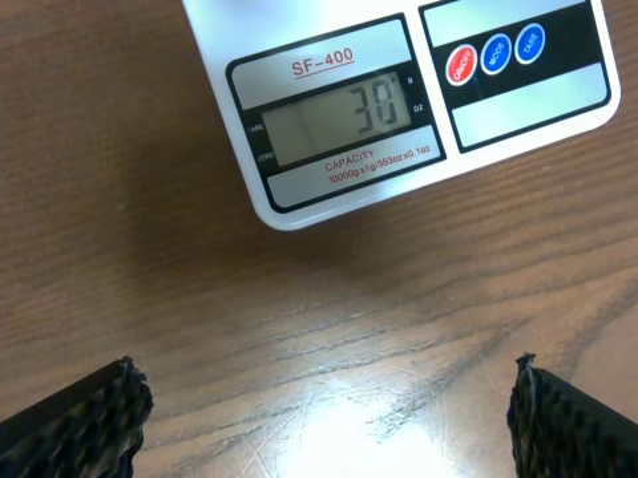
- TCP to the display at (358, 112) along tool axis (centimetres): 9.0
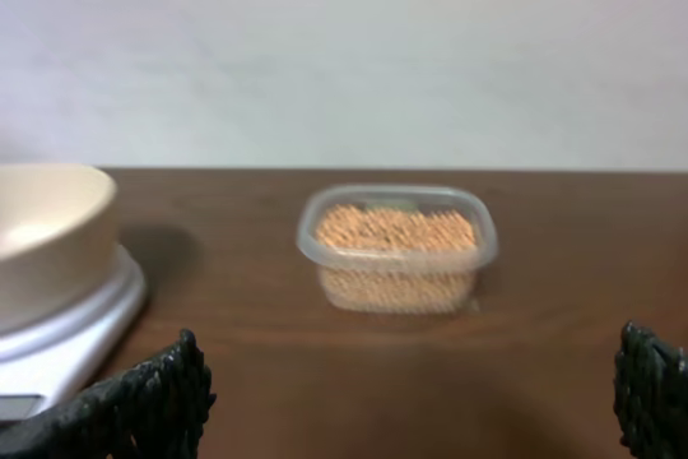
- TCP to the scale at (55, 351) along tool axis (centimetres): 14.4
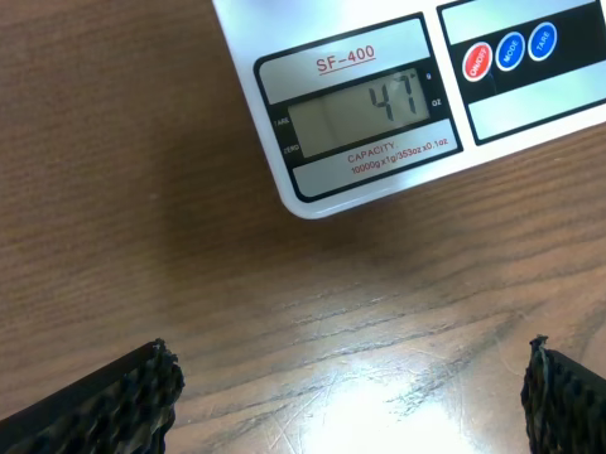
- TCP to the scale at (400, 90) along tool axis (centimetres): 9.1
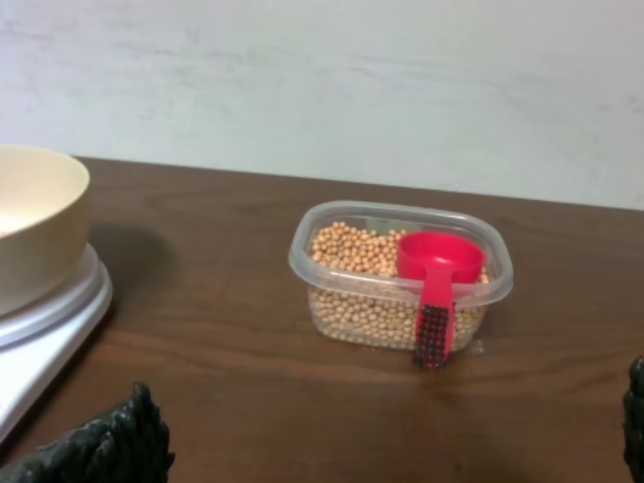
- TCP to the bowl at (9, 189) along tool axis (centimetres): 27.0
